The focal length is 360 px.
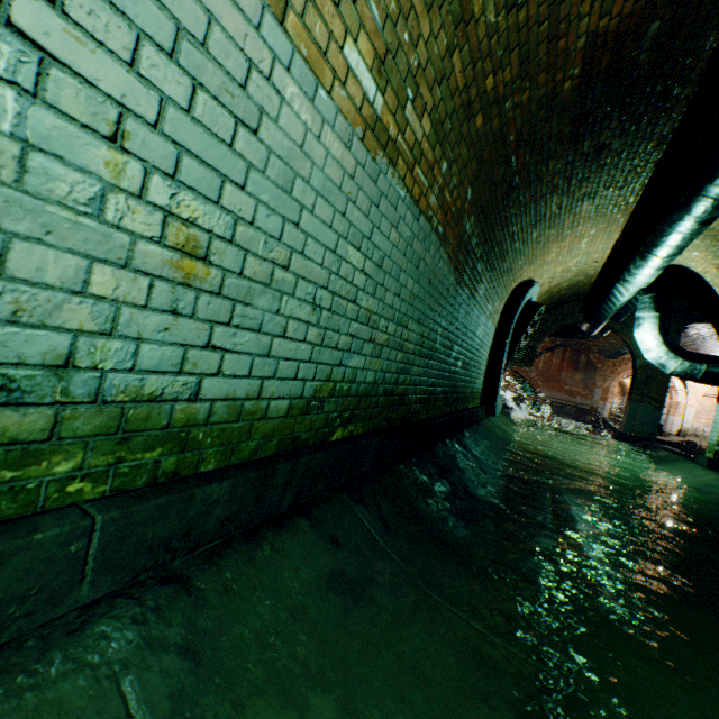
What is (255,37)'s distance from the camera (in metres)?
1.13

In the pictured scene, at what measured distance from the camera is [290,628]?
3.94 ft

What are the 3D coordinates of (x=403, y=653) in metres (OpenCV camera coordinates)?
(0.17, 1.11, 1.36)

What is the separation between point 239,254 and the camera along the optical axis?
1272 millimetres

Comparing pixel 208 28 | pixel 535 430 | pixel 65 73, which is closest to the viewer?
pixel 65 73

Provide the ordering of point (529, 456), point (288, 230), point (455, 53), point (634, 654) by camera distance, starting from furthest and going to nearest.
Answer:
point (529, 456) → point (455, 53) → point (634, 654) → point (288, 230)

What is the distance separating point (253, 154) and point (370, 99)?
854 mm

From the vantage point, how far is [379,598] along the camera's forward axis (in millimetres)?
1547

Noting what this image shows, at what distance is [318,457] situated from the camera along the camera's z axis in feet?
6.12

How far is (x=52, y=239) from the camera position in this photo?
31.7 inches

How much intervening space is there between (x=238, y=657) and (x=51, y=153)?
4.47ft

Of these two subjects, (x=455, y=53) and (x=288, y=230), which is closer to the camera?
(x=288, y=230)

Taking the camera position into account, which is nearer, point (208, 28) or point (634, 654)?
point (208, 28)

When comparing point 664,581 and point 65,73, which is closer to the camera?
point 65,73

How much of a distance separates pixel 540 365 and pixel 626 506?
24.2m

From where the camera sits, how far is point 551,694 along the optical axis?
1.41 metres

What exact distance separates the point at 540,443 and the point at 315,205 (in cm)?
856

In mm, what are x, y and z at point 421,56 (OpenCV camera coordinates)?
(348, -1691, 2008)

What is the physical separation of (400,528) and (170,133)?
2.12 metres

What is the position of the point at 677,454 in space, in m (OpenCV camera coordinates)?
(8.45, 2.52, 9.54)

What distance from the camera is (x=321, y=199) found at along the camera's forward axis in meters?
1.60

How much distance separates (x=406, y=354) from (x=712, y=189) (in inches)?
162

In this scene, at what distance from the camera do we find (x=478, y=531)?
2.62 metres
